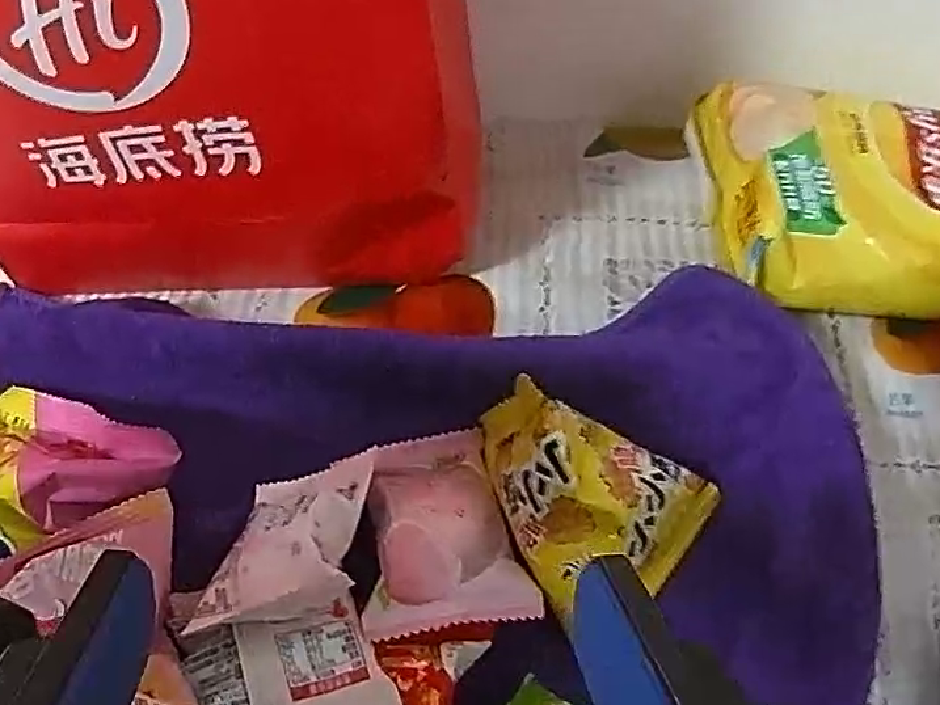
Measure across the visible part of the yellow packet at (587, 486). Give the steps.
Real size ≈ 5.1 cm
Edges: (535, 581), (617, 433)
Size in the image = √((617 − 535)² + (581 − 433)²) = 169 px
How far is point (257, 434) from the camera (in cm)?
29.8
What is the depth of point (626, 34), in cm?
33.6
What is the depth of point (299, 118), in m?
0.256
